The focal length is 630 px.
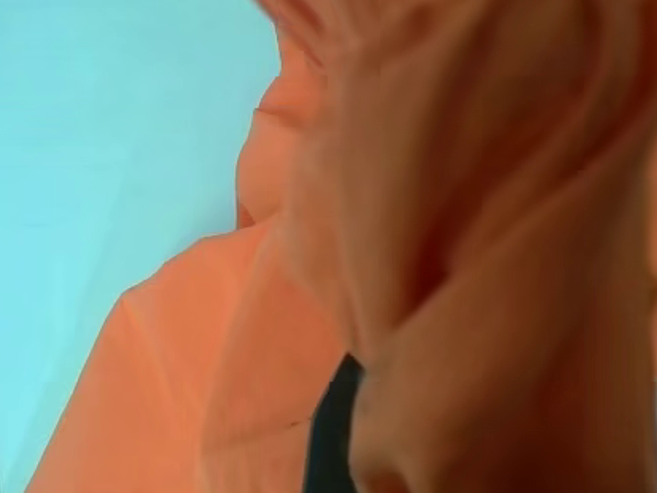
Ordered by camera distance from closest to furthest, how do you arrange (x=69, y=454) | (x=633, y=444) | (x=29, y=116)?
1. (x=633, y=444)
2. (x=69, y=454)
3. (x=29, y=116)

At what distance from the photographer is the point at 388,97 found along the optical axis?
84 millimetres

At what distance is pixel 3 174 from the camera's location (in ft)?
0.925

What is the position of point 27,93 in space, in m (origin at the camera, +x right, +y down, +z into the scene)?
(-0.130, -0.067, 0.282)

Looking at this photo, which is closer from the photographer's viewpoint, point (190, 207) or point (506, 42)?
point (506, 42)

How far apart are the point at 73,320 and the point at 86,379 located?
0.067m

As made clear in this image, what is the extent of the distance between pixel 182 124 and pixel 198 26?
4.0 centimetres

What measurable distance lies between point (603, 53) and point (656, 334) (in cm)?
9.1

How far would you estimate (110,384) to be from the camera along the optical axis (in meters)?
0.196

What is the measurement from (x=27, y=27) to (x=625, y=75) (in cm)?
27.9

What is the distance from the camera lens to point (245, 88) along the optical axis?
24.0 cm

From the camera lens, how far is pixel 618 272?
0.073 metres

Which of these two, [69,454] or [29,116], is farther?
[29,116]

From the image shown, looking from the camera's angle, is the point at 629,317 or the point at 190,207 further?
the point at 190,207

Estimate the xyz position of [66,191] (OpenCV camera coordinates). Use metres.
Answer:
(-0.108, -0.023, 0.268)

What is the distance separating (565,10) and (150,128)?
0.663 feet

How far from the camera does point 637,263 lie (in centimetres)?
7.5

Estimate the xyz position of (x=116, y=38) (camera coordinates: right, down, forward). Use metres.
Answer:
(-0.087, -0.086, 0.267)

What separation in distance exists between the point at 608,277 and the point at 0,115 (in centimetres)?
28.5

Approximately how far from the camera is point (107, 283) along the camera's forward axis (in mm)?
254

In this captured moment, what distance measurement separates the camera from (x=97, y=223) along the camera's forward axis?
260 millimetres

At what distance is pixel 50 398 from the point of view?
10.20 inches

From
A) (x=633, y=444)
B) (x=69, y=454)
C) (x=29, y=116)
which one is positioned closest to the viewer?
(x=633, y=444)
